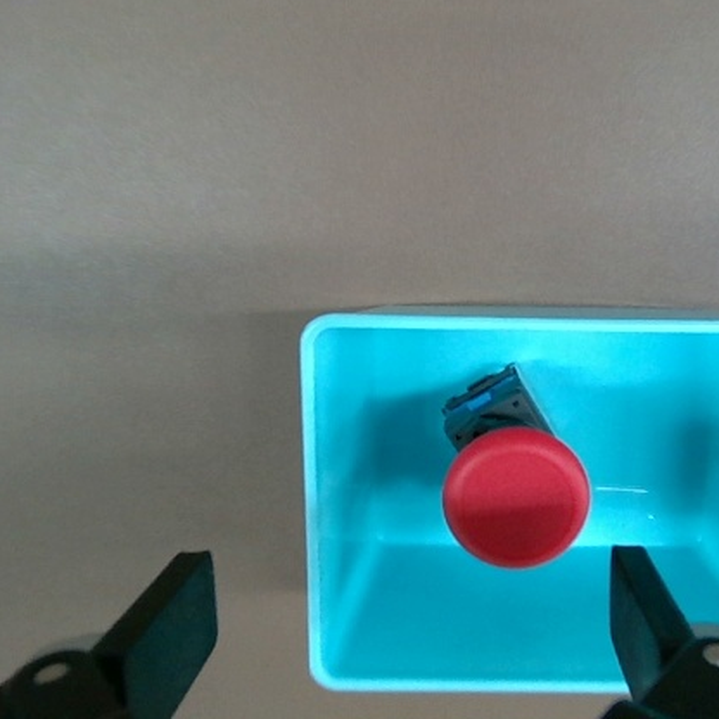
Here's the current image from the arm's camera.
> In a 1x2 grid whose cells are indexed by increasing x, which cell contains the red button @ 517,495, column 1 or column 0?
Column 1.
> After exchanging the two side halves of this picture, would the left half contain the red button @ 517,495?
Yes.
